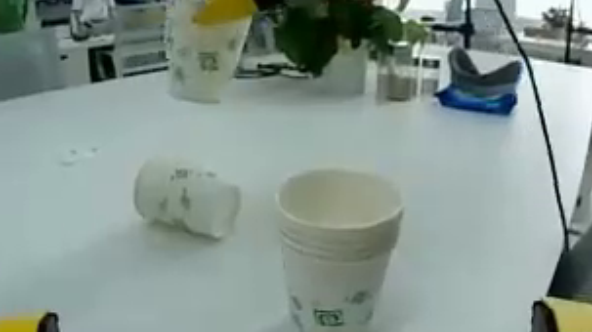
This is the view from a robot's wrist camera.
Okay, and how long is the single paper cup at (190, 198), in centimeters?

10 centimeters.

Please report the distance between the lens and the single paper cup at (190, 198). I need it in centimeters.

36 centimeters.

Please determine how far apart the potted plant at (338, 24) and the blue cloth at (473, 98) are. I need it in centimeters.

33 centimeters.

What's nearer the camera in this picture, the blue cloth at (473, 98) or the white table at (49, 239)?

The white table.

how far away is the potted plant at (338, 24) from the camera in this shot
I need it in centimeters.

86 centimeters.

